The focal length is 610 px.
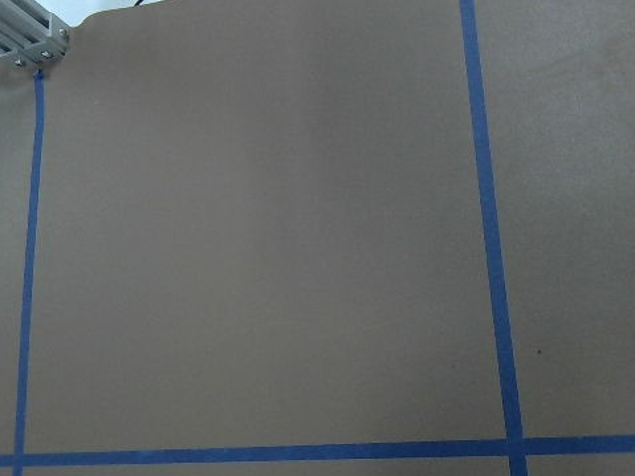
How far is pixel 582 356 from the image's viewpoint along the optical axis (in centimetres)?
37.7

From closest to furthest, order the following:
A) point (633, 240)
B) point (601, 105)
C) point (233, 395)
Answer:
point (633, 240)
point (601, 105)
point (233, 395)

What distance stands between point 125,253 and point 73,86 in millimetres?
183

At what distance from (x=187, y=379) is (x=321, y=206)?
0.17m

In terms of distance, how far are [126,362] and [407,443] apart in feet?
0.76

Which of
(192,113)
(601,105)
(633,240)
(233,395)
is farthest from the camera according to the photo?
(192,113)

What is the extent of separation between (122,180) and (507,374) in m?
0.35

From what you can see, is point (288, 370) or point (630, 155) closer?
point (630, 155)

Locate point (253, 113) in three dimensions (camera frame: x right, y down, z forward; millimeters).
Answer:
(-52, -102, 504)

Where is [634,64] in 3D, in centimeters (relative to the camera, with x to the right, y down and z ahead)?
(21.0, -11.5, 41.1)

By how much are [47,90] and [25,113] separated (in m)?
0.03

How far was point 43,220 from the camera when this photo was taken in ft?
1.81

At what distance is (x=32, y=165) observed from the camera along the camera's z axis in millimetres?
573

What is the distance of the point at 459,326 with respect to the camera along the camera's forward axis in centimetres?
40.6

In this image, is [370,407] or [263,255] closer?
[370,407]

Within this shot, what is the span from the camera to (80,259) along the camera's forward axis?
52.7cm

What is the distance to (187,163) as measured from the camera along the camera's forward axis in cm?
51.4

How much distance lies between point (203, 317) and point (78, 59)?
0.29 m

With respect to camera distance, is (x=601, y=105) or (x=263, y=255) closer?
(x=601, y=105)

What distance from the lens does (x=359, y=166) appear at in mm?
460

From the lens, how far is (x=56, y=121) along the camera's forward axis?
576 mm

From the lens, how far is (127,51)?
1.860ft

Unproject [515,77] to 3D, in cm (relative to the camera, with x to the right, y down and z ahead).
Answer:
(13.9, -11.3, 43.7)
